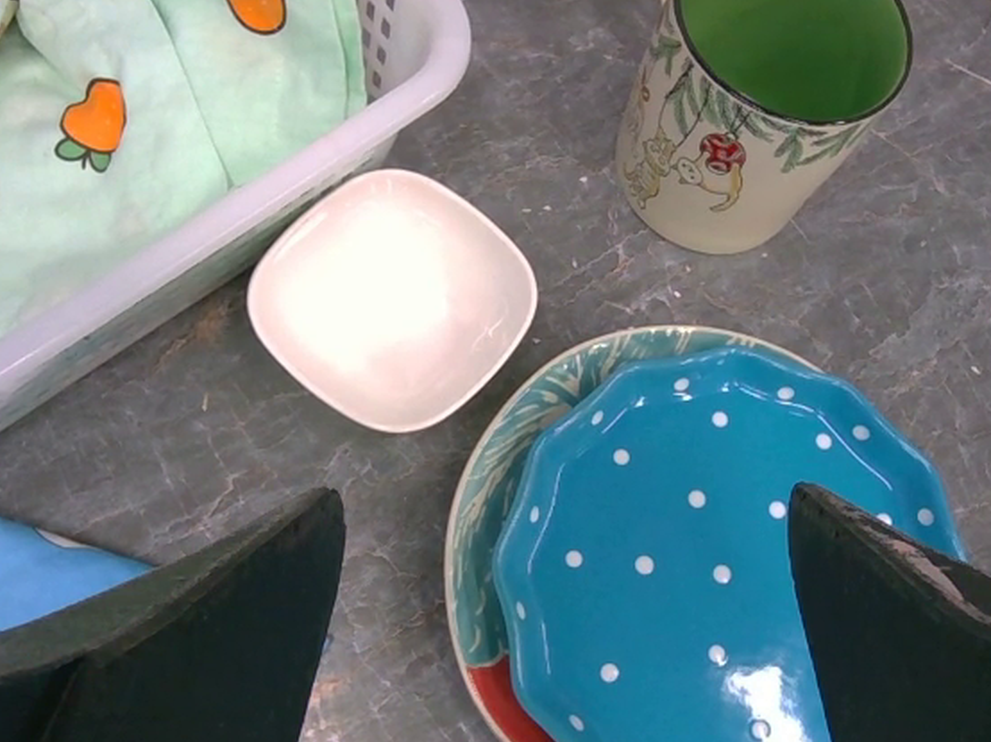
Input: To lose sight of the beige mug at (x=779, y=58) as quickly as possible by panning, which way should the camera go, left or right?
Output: left
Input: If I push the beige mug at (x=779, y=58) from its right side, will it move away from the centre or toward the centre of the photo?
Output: toward the centre
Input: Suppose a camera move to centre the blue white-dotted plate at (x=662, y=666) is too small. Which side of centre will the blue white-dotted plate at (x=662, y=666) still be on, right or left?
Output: right
